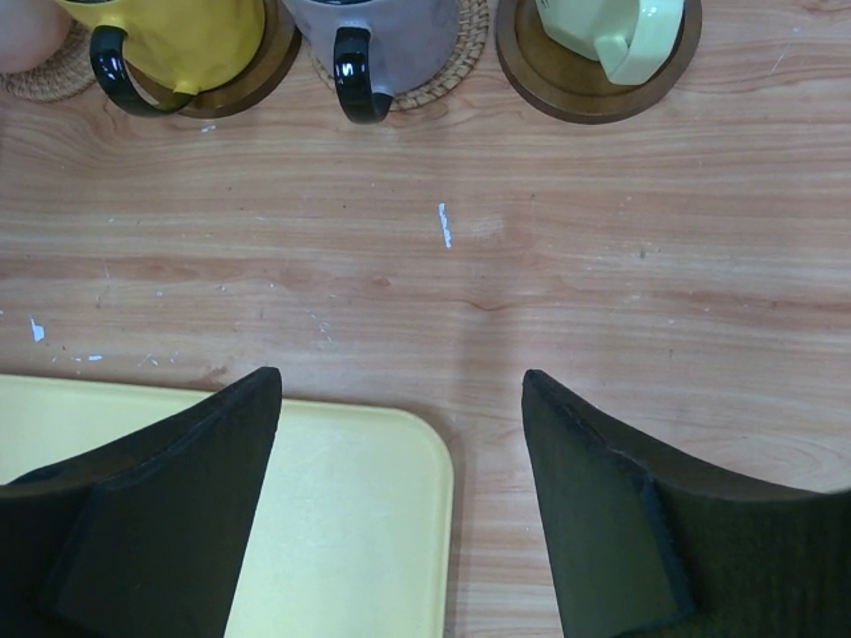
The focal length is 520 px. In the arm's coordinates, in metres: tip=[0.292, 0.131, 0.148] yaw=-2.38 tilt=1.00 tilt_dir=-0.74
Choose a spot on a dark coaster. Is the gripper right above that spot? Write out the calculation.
Dark coaster: pixel (585, 83)
Spot straight below the gripper: (435, 383)
Gap right in the picture ≈ 0.083 m
Gap up in the picture ≈ 0.161 m
Picture right, in the arm's axes = (cos(yaw), sin(yaw)) = (cos(-2.38), sin(-2.38)) = (-0.724, -0.690)
Picture up, in the arm's axes = (-sin(yaw), cos(yaw)) = (0.690, -0.724)
Move = gap right · picture right + gap up · picture up = 0.083 · (-0.724, -0.690) + 0.161 · (0.690, -0.724) = (0.051, -0.174) m
Goal = tip + move = (0.292, 0.131) + (0.051, -0.174) = (0.343, -0.043) m
Distance to move = √(0.051² + (-0.174)²) = 0.181 m
Lined up (within 0.02 m)? 0.181 ≥ 0.02, so no
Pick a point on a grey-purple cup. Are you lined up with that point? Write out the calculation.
Grey-purple cup: pixel (386, 33)
Spot straight below the gripper: (435, 383)
Gap right in the picture ≈ -0.016 m
Gap up in the picture ≈ 0.152 m
Picture right, in the arm's axes = (cos(yaw), sin(yaw)) = (cos(-2.38), sin(-2.38)) = (-0.724, -0.690)
Picture up, in the arm's axes = (-sin(yaw), cos(yaw)) = (0.690, -0.724)
Move = gap right · picture right + gap up · picture up = -0.016 · (-0.724, -0.690) + 0.152 · (0.690, -0.724) = (0.116, -0.099) m
Goal = tip + move = (0.292, 0.131) + (0.116, -0.099) = (0.408, 0.032) m
Distance to move = √(0.116² + (-0.099)²) = 0.153 m
Lined up (within 0.02 m)? 0.153 ≥ 0.02, so no
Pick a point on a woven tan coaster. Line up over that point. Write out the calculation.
Woven tan coaster: pixel (40, 83)
Spot straight below the gripper: (435, 383)
Gap right in the picture ≈ -0.246 m
Gap up in the picture ≈ 0.184 m
Picture right, in the arm's axes = (cos(yaw), sin(yaw)) = (cos(-2.38), sin(-2.38)) = (-0.724, -0.690)
Picture up, in the arm's axes = (-sin(yaw), cos(yaw)) = (0.690, -0.724)
Move = gap right · picture right + gap up · picture up = -0.246 · (-0.724, -0.690) + 0.184 · (0.690, -0.724) = (0.305, 0.037) m
Goal = tip + move = (0.292, 0.131) + (0.305, 0.037) = (0.597, 0.168) m
Distance to move = √(0.305² + 0.037²) = 0.307 m
Already lined up (within 0.02 m)? 0.307 ≥ 0.02, so no
